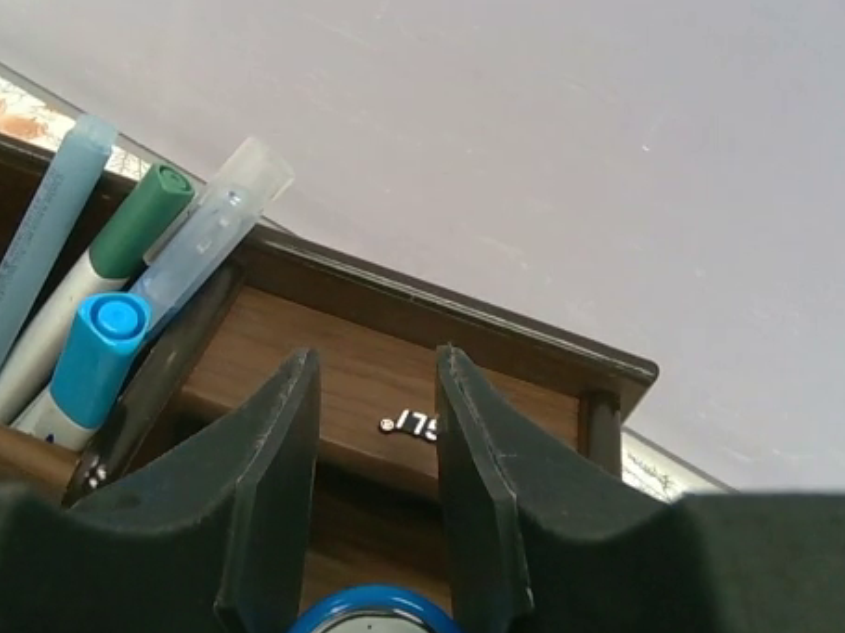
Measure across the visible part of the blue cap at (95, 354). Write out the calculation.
Real size ≈ 1.1 cm
Edges: (68, 342), (127, 370)
Size in pixels = √((127 − 68)² + (370 − 342)²) = 65 px
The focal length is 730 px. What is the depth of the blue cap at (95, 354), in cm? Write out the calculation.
Depth = focal length × real size / size in pixels = 730 × 1.1 / 65 = 12.4 cm
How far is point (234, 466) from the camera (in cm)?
8.6
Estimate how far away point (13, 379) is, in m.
0.189
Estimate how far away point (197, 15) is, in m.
0.440
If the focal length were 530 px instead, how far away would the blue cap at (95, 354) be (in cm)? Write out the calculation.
Depth = focal length × real size / size in pixels = 530 × 1.1 / 65 = 9.0 cm
